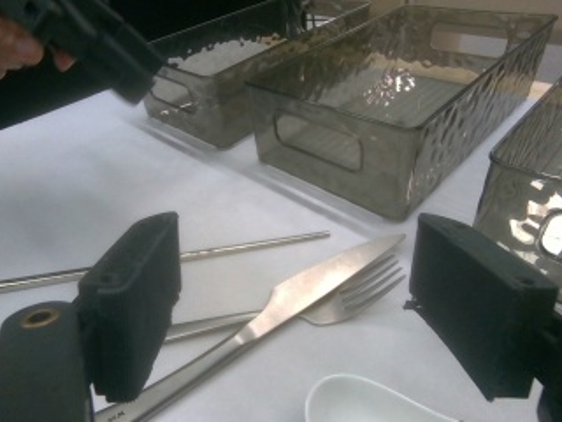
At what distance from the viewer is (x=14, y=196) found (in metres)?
0.352

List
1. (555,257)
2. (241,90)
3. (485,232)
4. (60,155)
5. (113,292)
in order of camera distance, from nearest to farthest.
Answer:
(113,292), (555,257), (485,232), (241,90), (60,155)

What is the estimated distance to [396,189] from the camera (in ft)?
0.859

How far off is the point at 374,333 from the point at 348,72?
11.67 inches

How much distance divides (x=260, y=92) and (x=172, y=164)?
0.399ft

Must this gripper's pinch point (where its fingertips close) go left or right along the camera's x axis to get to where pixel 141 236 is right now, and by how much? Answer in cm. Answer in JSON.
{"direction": "left", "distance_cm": 3.4}

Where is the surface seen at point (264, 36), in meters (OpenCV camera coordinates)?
(-0.025, -0.252, 0.549)

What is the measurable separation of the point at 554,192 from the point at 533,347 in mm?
146

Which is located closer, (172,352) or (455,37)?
(172,352)

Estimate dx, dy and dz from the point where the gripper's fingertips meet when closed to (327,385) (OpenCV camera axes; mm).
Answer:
(19, 74, 65)

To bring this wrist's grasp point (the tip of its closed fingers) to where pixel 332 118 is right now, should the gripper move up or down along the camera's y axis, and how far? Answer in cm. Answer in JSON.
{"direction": "up", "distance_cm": 7.0}

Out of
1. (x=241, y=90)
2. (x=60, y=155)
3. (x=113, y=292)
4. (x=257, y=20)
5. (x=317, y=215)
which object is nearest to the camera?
(x=113, y=292)

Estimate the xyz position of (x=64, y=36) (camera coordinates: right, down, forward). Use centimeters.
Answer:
(-12.4, -10.0, 21.0)

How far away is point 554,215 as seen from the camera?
19.3 centimetres

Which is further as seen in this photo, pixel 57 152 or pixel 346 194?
pixel 57 152

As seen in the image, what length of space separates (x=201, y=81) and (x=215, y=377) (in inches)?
9.72

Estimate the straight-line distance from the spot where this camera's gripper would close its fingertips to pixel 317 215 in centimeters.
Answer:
18.5

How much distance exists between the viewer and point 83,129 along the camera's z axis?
1.468 ft

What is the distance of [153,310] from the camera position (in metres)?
0.078

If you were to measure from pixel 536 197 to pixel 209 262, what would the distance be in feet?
0.641

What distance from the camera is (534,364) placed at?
2.87 inches

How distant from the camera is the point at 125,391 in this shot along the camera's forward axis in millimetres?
69

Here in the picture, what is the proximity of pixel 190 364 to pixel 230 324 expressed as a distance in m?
0.032

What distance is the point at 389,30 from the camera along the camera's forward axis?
44.3 cm

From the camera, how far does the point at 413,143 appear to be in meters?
0.238

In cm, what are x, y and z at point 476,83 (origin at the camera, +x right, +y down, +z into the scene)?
(13.7, -8.9, 27.4)

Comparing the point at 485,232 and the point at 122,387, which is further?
the point at 485,232
